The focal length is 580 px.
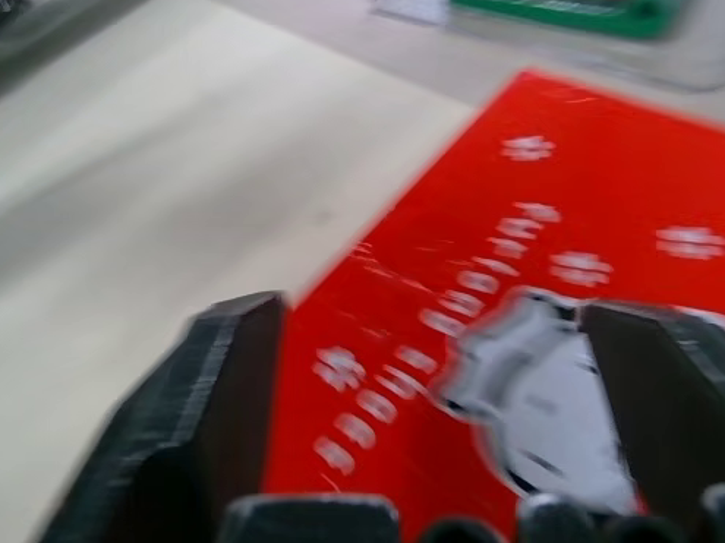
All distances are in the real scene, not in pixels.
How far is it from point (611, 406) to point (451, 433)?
0.174 feet

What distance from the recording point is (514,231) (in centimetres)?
17.2

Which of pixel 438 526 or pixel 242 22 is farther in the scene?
pixel 242 22

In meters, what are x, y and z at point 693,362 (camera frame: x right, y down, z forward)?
(0.040, 0.011, 0.068)

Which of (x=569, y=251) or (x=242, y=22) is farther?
(x=242, y=22)

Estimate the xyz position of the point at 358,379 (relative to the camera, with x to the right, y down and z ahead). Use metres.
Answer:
(-0.001, 0.029, 0.153)

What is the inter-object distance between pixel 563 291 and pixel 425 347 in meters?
0.041

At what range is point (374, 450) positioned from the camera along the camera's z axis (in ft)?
0.462

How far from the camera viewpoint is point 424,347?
0.509ft

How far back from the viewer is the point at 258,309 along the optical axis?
9.0 cm

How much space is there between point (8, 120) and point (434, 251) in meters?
0.377

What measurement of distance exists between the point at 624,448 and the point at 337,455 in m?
0.074

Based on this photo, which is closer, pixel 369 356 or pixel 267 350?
pixel 267 350

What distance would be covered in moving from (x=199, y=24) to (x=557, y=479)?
42.8 centimetres

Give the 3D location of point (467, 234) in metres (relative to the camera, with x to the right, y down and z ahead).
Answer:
(0.032, -0.011, 0.175)

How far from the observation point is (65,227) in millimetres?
330

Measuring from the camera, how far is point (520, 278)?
161 mm

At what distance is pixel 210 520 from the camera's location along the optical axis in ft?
0.217

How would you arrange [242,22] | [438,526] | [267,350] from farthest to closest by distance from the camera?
[242,22] > [267,350] > [438,526]

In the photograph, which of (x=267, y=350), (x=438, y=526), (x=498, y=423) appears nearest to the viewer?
(x=438, y=526)

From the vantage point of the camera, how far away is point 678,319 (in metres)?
0.076

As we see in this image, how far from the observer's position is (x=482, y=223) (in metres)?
0.177
